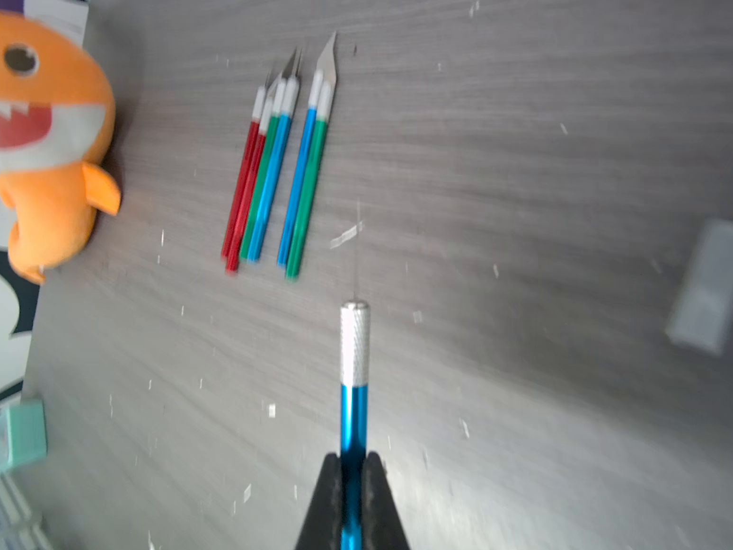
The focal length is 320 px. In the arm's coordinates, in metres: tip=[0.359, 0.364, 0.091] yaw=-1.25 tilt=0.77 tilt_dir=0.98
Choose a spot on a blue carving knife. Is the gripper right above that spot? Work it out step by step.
Blue carving knife: pixel (353, 408)
Spot straight below the gripper: (433, 412)
Error right in the image ≈ 0.010 m, ignoring height (the point only appears left of the landing spot because of the viewpoint)
Error up in the image ≈ 0.021 m
Image right, in the arm's axes = (cos(yaw), sin(yaw)) = (cos(-1.25), sin(-1.25)) = (0.315, -0.949)
Image up, in the arm's axes = (-sin(yaw), cos(yaw)) = (0.949, 0.315)
Move = error right × image right + error up × image up = 0.010 × (0.315, -0.949) + 0.021 × (0.949, 0.315) = (0.023, -0.003) m
New position = tip + move = (0.359, 0.364) + (0.023, -0.003) = (0.382, 0.361) m
Distance to move = √(0.023² + (-0.003)²) = 0.023 m
Lined up (within 0.02 m)? 0.023 ≥ 0.02, so no
